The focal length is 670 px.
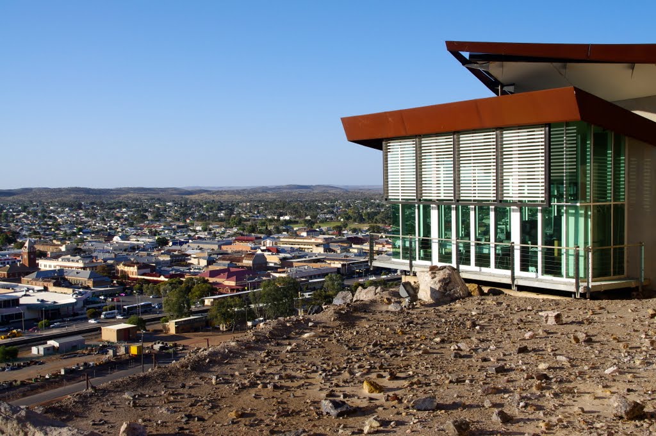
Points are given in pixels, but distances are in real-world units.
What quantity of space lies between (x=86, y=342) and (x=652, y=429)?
42716mm

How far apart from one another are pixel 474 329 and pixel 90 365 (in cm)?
2935

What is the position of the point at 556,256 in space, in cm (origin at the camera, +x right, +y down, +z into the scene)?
(374, 62, 1098)

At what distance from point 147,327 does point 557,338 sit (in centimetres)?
4392

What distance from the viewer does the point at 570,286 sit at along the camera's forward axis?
1052 centimetres

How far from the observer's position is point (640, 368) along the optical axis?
6.85m

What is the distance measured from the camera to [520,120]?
10.9m

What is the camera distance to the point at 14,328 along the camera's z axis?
165ft

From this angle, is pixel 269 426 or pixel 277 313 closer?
pixel 269 426

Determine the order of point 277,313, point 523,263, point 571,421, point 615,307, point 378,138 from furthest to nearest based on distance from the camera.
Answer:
point 277,313 > point 378,138 > point 523,263 > point 615,307 > point 571,421

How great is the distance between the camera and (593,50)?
38.2 ft

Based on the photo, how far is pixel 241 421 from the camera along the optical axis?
6152 millimetres

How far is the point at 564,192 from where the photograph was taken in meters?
10.8

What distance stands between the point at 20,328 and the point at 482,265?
46.7 m

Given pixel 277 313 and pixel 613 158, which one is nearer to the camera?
pixel 613 158

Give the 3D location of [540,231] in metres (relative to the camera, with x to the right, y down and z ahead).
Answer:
(3.54, 0.22, 11.15)

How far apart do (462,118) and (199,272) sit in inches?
2624

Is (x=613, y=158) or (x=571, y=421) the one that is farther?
(x=613, y=158)

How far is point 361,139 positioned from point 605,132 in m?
4.90

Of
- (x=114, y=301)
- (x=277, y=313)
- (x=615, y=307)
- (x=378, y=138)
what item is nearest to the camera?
(x=615, y=307)

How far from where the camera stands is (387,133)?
13.2 m

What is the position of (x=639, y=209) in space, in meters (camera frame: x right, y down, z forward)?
(5.26, -0.14, 11.33)

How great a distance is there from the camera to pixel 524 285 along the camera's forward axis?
11.1 m
